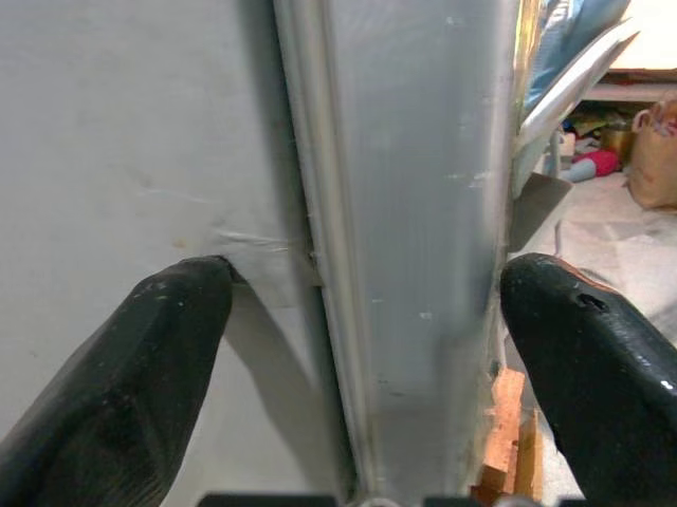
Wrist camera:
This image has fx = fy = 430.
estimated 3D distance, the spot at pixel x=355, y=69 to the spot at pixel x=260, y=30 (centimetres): 2
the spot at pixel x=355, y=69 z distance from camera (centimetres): 7
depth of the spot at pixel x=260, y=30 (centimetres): 7
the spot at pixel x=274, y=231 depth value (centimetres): 9
